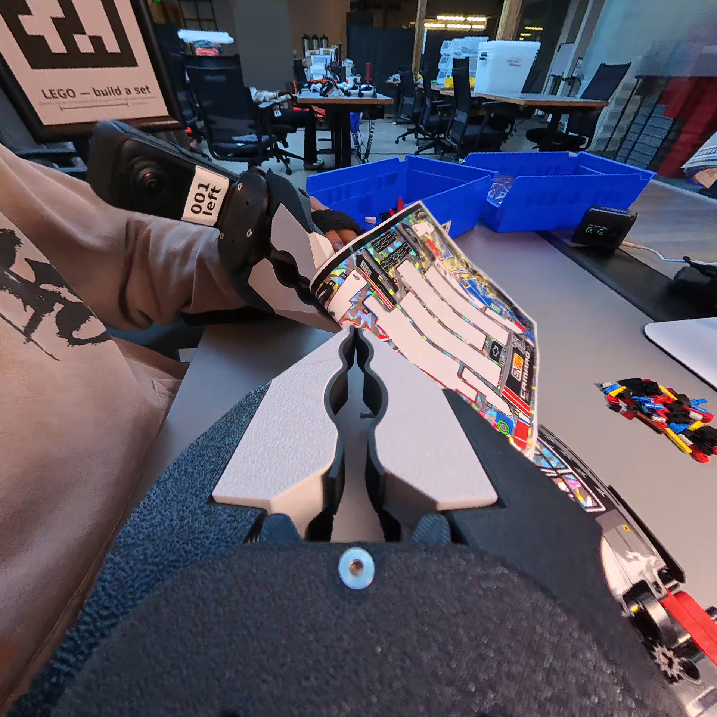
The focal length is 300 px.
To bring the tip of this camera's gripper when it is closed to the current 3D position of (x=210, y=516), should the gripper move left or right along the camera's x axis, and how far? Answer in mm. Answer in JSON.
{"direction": "left", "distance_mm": 30}

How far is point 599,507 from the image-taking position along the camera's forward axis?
0.159 meters

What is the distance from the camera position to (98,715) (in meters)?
0.036

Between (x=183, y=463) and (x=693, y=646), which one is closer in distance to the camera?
(x=183, y=463)

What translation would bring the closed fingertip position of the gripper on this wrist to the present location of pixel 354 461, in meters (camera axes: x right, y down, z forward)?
(-0.003, 0.099, 0.095)

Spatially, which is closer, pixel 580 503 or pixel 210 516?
pixel 210 516

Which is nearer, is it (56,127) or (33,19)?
(33,19)

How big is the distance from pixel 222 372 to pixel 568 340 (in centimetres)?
40.3

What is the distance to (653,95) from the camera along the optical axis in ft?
12.156

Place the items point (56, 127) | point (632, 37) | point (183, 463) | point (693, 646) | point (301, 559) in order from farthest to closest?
1. point (632, 37)
2. point (56, 127)
3. point (693, 646)
4. point (183, 463)
5. point (301, 559)

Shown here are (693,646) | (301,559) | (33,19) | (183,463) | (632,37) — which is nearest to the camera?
(301,559)

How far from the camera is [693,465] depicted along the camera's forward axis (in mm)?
247

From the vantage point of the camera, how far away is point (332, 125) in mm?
2888

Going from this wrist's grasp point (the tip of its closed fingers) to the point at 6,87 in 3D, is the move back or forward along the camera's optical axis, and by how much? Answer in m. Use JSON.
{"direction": "forward", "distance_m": 0.312}

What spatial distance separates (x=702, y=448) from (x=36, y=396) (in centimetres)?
51.8

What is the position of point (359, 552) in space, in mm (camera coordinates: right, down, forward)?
(0, 33, 52)

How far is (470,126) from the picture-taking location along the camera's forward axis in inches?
117.62

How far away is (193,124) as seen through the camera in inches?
138.15

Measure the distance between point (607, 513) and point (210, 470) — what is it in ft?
0.638

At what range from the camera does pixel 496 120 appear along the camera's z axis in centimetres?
319.6

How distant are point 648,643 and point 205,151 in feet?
16.879

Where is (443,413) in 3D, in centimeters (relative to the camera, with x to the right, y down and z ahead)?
(2.4, 1.6, 8.5)

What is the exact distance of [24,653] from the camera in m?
0.153

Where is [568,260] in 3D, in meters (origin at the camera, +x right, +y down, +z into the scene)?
(0.362, -0.170, 0.520)

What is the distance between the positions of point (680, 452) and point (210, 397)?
42.2cm

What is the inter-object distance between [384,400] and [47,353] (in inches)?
11.15

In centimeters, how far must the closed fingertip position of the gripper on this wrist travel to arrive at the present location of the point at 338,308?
2.3
